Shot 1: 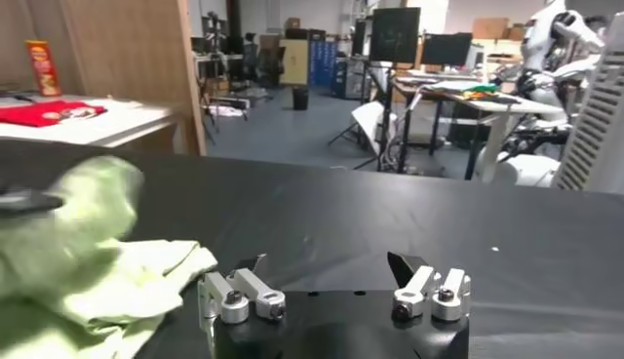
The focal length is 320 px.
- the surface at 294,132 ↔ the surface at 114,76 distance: 264.3 cm.
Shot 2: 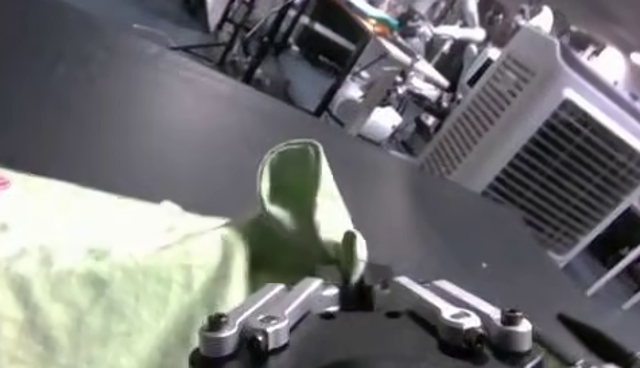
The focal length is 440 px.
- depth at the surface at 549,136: 128.3 cm.
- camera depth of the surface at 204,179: 42.0 cm.
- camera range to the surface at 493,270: 63.6 cm.
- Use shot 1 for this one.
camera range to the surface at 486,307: 31.9 cm.
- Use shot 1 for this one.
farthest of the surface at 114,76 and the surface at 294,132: The surface at 294,132.
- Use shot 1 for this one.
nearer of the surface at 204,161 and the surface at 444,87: The surface at 204,161.
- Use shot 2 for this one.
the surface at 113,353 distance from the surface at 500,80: 151.6 cm.
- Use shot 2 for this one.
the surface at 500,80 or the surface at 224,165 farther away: The surface at 500,80.
